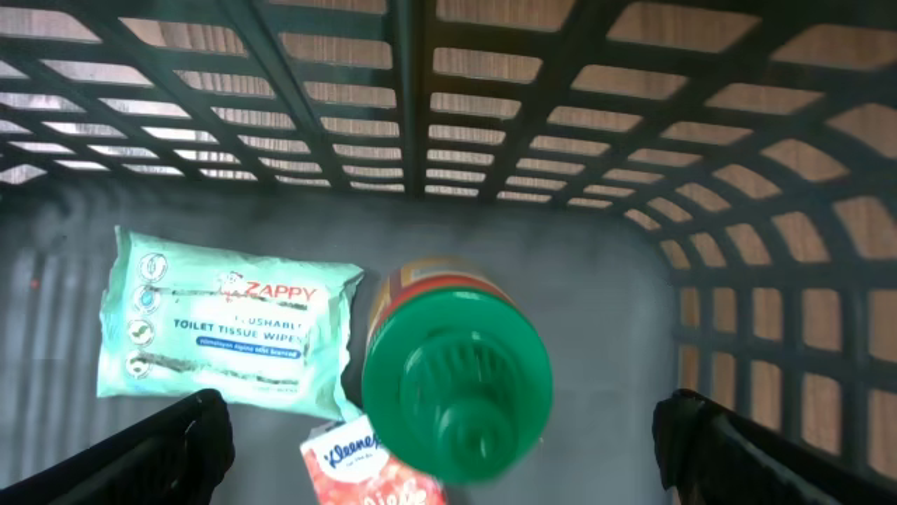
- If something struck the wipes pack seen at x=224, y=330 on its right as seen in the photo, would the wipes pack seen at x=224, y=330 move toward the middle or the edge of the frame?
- The edge
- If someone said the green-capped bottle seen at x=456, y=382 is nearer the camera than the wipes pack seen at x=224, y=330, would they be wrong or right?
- Right
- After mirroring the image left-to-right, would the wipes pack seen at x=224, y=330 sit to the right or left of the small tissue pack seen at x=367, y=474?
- Right
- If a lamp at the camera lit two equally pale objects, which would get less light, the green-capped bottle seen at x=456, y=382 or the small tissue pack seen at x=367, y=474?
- The small tissue pack
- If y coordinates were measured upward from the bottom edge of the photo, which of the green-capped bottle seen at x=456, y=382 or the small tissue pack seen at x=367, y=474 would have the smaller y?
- The small tissue pack
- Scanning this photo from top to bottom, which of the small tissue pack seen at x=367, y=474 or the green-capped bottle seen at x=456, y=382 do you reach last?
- The small tissue pack
